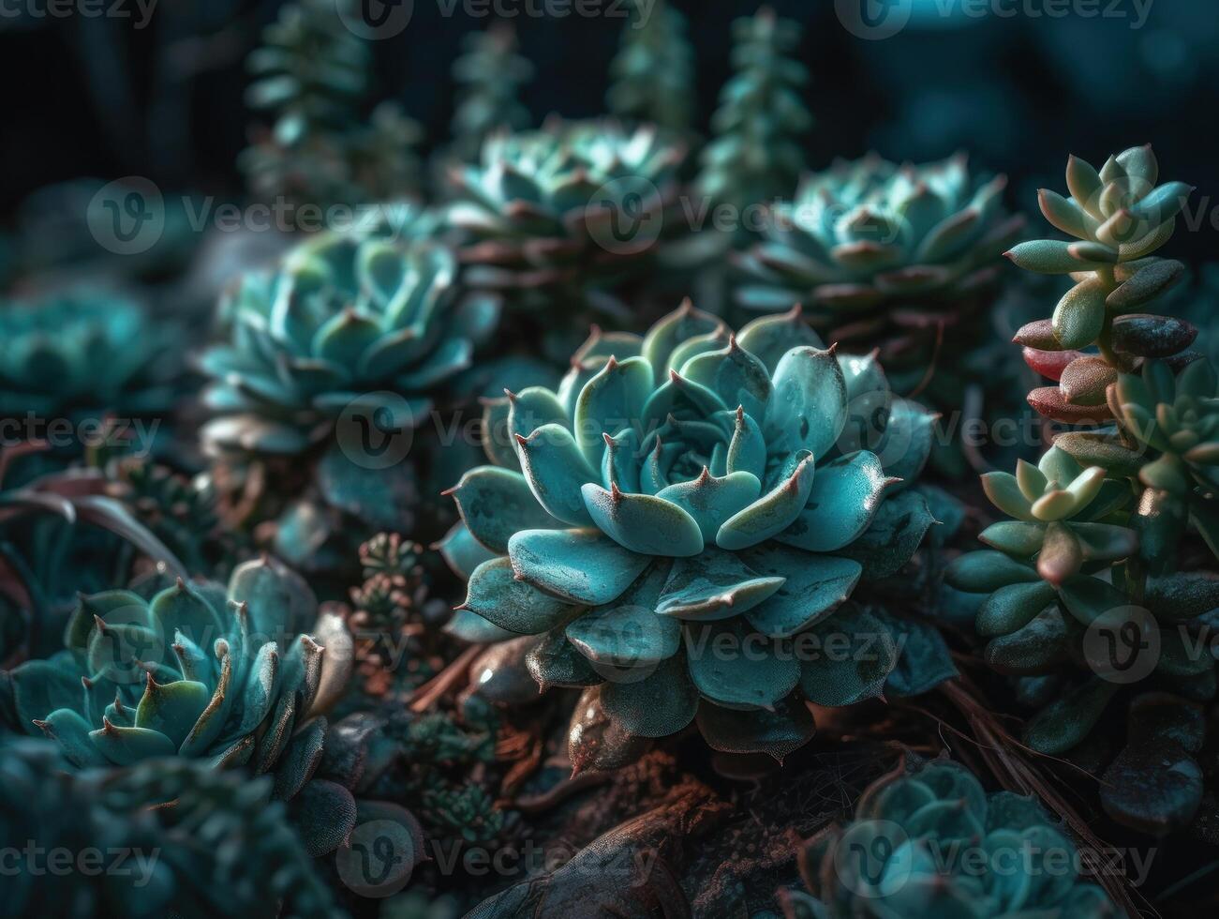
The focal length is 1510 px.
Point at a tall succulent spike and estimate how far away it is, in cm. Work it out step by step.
Location: (1102, 283)
Edge pixels: (1073, 422), (1134, 146)
Apparent span = √((1134 - 1073)² + (422 - 146)²) = 283 px
Actual span ≈ 7.3 cm
Distance = focal length · actual span / apparent span = 1510 · 7.3 / 283 = 39.0 cm
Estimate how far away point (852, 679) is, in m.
0.389
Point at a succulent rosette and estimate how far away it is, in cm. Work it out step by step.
Location: (696, 523)
Edge pixels: (469, 579), (919, 469)
Apparent span = √((919 - 469)² + (579 - 469)²) = 463 px
Actual span ≈ 12.4 cm
Distance = focal length · actual span / apparent span = 1510 · 12.4 / 463 = 40.4 cm
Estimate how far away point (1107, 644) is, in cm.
39.9
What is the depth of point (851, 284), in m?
0.500
